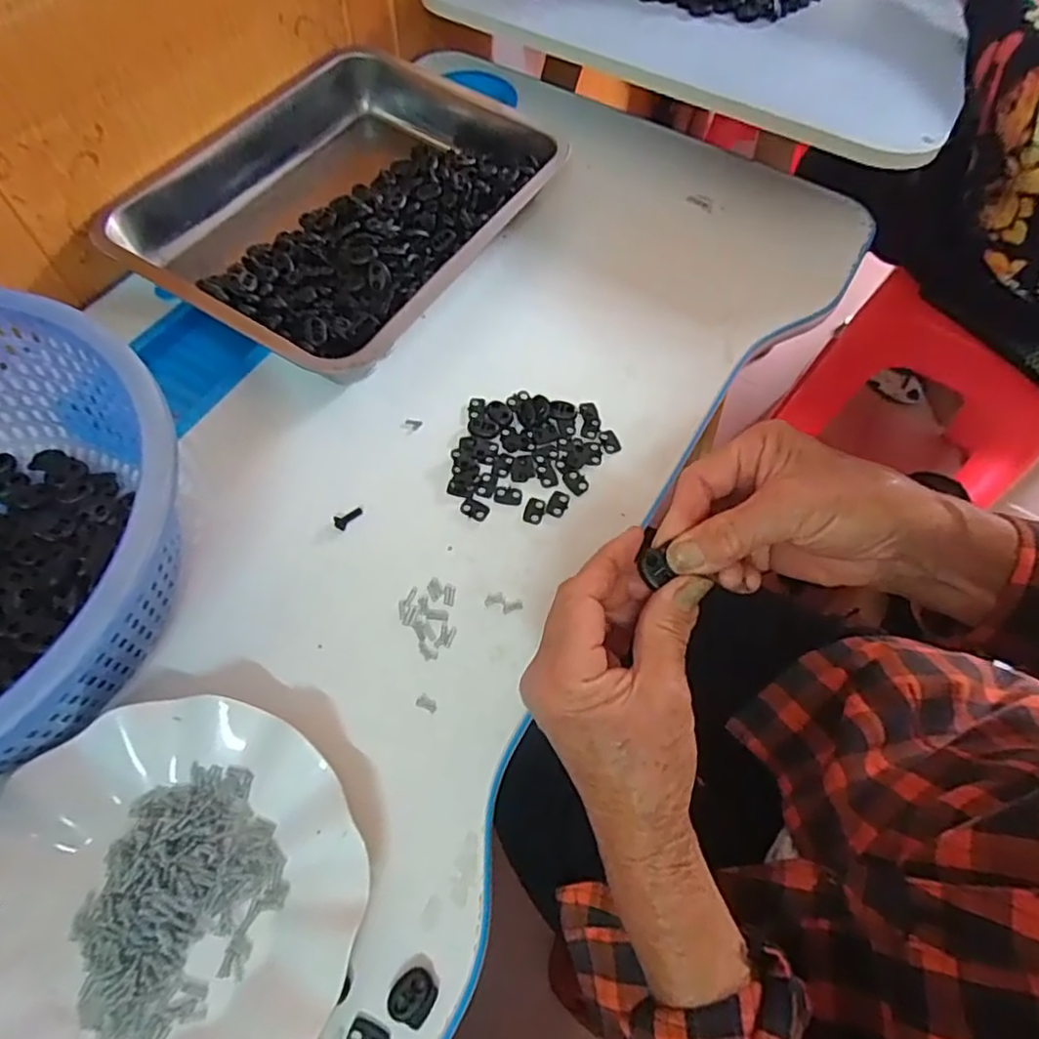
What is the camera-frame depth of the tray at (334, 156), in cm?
50.8
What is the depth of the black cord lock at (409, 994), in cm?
28.8
